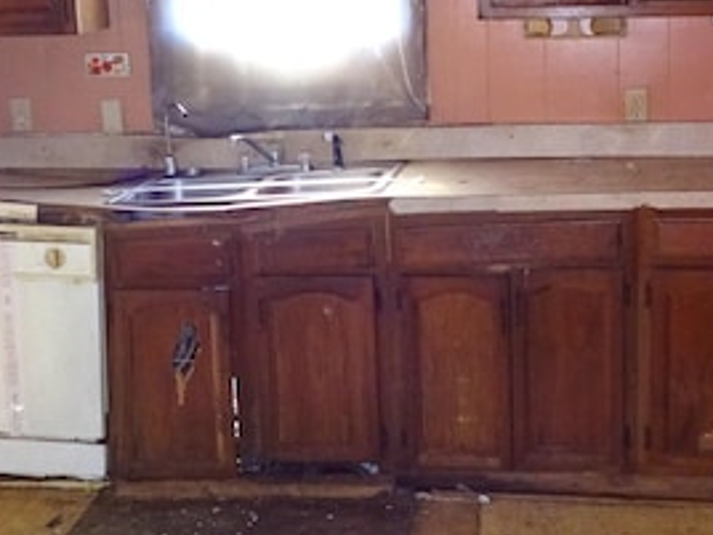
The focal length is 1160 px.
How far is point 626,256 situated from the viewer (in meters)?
3.22

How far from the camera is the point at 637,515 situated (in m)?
3.32

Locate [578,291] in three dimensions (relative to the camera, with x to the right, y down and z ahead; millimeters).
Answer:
(622, 64, 3262)

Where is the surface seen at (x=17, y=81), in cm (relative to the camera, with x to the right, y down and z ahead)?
(-119, -65, 399)

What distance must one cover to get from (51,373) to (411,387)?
3.52 feet

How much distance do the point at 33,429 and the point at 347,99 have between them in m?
1.43

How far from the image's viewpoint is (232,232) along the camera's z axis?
332 centimetres

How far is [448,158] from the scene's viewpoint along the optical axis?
378 cm

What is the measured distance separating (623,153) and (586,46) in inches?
14.2

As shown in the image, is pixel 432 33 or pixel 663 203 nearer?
pixel 663 203

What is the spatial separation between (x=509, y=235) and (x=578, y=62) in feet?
2.50

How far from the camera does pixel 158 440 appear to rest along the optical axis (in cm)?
348

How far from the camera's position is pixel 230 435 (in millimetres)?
3455

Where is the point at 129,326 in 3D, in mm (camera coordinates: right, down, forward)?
(-670, 169, 3419)

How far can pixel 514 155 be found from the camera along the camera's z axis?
3.75 metres

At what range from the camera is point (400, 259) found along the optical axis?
3.30m

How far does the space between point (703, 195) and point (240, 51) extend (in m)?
1.58

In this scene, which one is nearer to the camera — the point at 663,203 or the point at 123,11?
the point at 663,203

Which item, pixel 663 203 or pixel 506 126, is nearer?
pixel 663 203

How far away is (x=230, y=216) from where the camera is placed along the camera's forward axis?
331 centimetres

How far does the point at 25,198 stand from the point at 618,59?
1.89 meters
